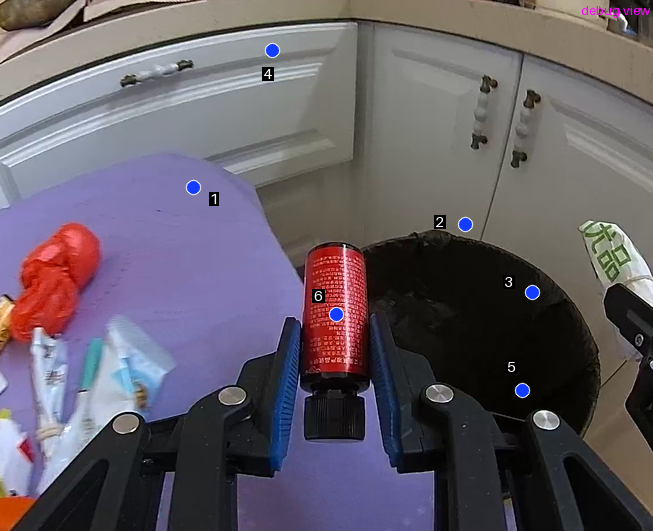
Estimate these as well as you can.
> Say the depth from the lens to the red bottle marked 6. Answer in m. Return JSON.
{"result_m": 0.113}
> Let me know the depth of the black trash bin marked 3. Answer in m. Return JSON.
{"result_m": 0.319}
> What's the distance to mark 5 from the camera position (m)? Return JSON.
{"result_m": 0.325}
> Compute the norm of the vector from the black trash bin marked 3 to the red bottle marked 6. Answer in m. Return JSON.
{"result_m": 0.292}
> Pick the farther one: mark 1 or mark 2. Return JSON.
{"result": "mark 2"}
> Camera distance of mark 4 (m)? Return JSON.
{"result_m": 0.528}
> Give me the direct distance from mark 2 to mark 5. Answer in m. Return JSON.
{"result_m": 0.353}
